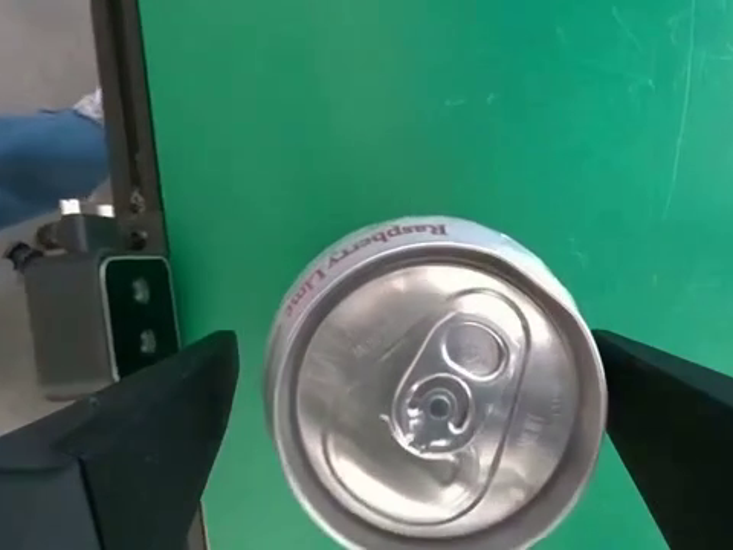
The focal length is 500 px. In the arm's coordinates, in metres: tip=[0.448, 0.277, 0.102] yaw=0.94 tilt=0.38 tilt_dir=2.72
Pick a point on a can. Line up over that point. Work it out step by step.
Can: pixel (434, 391)
Going straight down, the gripper lands at: (427, 361)
Gap right in the picture ≈ 0.000 m
Gap up in the picture ≈ 0.000 m
Picture right, in the arm's axes = (cos(yaw), sin(yaw)) = (cos(0.94), sin(0.94)) = (0.590, 0.808)
Picture up, in the arm's axes = (-sin(yaw), cos(yaw)) = (-0.808, 0.590)
Move = gap right · picture right + gap up · picture up = 0.000 · (0.590, 0.808) + 0.000 · (-0.808, 0.590) = (0.000, 0.000) m
New position = tip + move = (0.448, 0.277) + (0.000, 0.000) = (0.448, 0.277) m
Length of the move = √(0.000² + 0.000²) = 0.000 m
Lined up before moving (within 0.02 m)? 0.000 < 0.02, so yes
